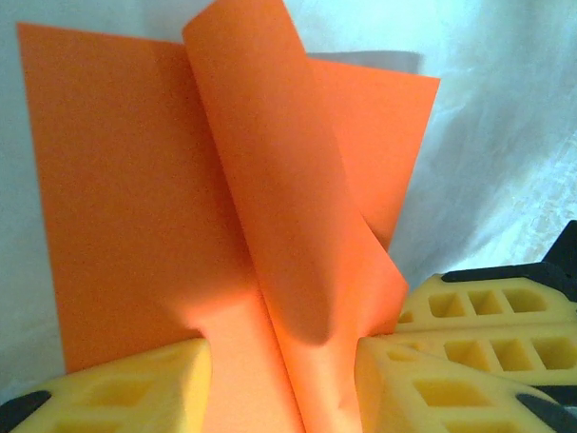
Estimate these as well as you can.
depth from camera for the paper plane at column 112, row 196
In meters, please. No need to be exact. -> About 0.06 m
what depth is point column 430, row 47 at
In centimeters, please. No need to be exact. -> About 11 cm
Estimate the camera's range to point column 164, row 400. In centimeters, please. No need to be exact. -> About 6 cm
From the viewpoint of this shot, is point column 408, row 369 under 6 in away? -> Yep
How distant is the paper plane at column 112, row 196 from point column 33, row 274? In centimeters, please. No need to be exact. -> About 2 cm
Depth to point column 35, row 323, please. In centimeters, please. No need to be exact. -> About 6 cm
